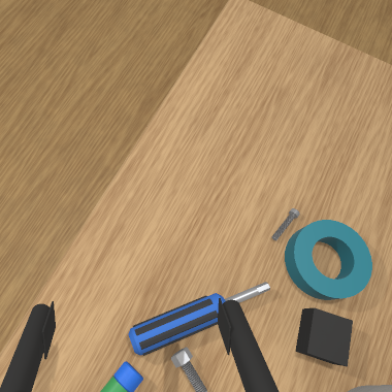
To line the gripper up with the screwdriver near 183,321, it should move 0.034 m right and 0.064 m down.
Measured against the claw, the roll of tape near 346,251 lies right.
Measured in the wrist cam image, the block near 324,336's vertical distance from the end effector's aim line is 0.075 m down.
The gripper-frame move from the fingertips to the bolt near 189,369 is 0.037 m right, 0.096 m down and 0.070 m forward.
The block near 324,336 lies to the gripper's right.
